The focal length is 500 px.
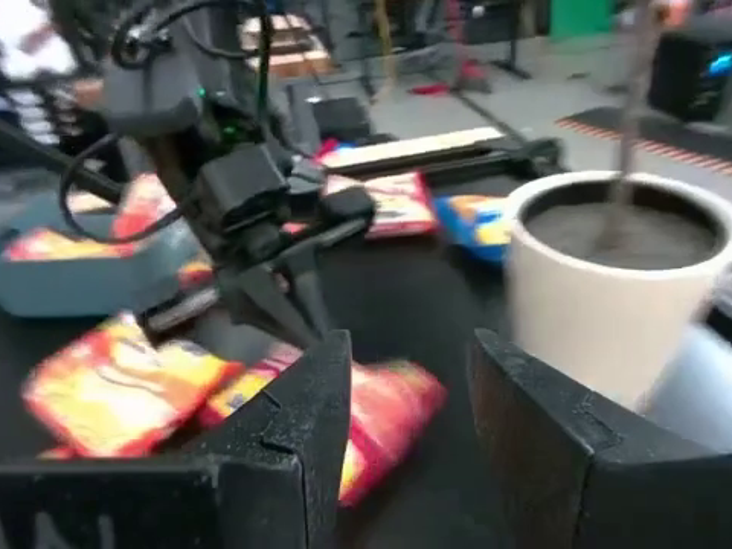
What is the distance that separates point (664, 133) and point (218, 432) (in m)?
3.796

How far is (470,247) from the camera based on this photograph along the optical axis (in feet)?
1.659

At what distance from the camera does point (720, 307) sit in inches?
16.08

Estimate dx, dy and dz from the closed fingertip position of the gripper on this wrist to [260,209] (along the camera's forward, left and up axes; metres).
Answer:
(0.222, 0.082, 0.061)

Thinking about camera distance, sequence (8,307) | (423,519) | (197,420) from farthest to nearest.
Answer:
(8,307) → (197,420) → (423,519)

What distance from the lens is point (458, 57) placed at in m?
4.944

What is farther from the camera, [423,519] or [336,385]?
[423,519]

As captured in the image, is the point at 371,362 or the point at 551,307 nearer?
the point at 551,307

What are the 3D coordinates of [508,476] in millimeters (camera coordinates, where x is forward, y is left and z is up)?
(84, -24, -34)

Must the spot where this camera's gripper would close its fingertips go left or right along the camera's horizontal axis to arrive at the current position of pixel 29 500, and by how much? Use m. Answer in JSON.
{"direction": "left", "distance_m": 0.036}

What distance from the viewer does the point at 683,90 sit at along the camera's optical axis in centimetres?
330.4

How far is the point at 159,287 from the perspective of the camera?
47.0 centimetres

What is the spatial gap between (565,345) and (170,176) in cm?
28.1

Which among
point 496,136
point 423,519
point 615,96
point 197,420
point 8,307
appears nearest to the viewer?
point 423,519

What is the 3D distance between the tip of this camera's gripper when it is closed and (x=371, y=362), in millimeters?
308

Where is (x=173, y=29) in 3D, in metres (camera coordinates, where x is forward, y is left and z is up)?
(0.310, 0.120, 0.152)

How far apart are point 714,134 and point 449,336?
140.62 inches

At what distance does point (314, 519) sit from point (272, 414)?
0.052 ft

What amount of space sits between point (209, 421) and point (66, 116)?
151.9 centimetres

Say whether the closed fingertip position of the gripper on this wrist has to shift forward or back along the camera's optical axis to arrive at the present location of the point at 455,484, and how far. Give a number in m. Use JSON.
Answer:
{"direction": "forward", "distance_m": 0.206}

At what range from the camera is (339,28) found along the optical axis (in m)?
4.468

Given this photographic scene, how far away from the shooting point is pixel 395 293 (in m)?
0.487

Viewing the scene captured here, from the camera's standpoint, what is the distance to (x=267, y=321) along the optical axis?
1.108ft

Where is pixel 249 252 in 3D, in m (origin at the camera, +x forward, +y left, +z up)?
(0.336, 0.078, 0.015)

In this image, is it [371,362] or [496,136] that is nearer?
[371,362]

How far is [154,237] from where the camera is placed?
446 millimetres

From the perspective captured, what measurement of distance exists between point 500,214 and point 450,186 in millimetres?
172
